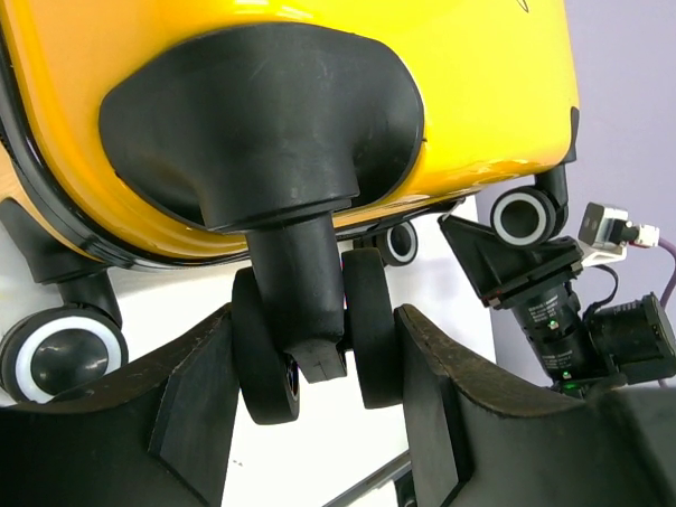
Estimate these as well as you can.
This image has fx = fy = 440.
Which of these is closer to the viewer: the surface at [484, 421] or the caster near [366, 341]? That's the surface at [484, 421].
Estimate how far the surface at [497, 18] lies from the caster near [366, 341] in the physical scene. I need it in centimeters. The distance is about 13.0 cm.
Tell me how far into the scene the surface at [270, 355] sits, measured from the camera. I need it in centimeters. Its depth is about 12.0 cm.
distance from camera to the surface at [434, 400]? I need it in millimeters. I'd say 90 mm.
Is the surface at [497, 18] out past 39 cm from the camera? no
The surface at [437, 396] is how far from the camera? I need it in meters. 0.087 m, roughly.
